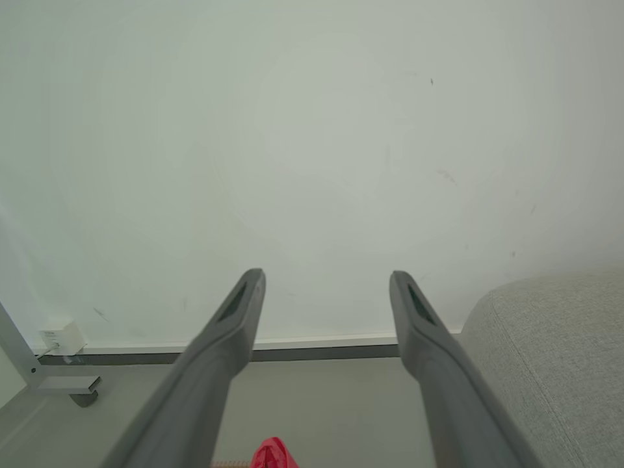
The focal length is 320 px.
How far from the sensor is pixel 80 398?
775 mm

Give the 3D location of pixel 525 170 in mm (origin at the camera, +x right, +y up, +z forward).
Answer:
(384, 115, 553)

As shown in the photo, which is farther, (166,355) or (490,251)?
(166,355)

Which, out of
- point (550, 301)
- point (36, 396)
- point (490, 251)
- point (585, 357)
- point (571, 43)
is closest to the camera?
point (585, 357)

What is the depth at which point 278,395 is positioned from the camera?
0.72 metres

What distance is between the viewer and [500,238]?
60.6 centimetres

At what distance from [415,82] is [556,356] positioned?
0.46 meters

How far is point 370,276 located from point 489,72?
1.412 feet

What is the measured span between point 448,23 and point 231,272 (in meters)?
0.63

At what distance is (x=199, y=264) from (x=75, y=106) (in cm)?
39.7

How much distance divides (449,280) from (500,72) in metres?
0.39

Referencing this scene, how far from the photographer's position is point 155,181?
27.16 inches

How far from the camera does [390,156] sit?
0.59m

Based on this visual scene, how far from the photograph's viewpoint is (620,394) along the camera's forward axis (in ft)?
0.70

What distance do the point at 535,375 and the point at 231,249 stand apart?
60.6 centimetres

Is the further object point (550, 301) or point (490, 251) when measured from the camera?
point (490, 251)

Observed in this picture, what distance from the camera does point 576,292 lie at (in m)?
0.33

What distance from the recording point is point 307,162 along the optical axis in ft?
2.04

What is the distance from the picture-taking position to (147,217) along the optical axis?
0.72 metres

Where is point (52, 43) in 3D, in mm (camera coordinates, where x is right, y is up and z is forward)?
(-491, 359, 624)

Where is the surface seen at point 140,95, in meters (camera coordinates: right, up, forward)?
(-0.326, 0.261, 0.632)

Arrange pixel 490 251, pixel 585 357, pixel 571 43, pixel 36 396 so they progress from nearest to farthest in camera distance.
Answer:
pixel 585 357, pixel 571 43, pixel 490 251, pixel 36 396

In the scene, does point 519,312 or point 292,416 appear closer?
point 519,312
